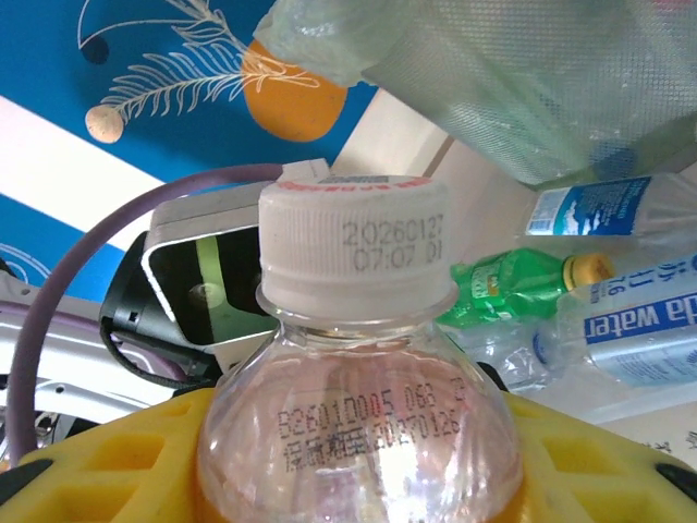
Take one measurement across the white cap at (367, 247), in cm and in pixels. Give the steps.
Actual size ≈ 3.3 cm
Opposite edges: (260, 252), (448, 245)
Size in the image = √((448 - 260)² + (252 - 245)²) = 188 px
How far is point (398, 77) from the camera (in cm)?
29.9
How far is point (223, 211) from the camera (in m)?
0.126
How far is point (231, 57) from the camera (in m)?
0.596
